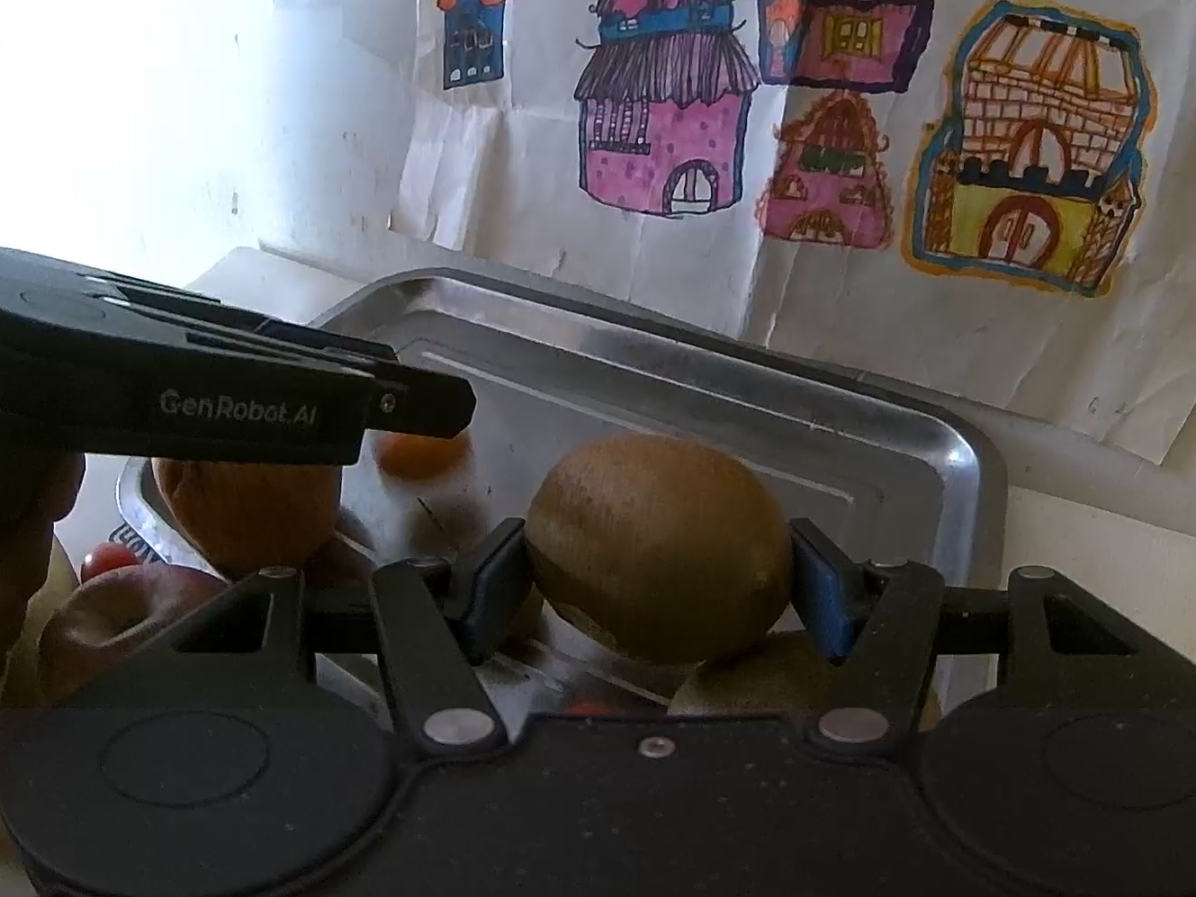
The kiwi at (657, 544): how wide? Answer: 4.8 cm
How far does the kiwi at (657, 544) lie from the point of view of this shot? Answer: 11.5 cm
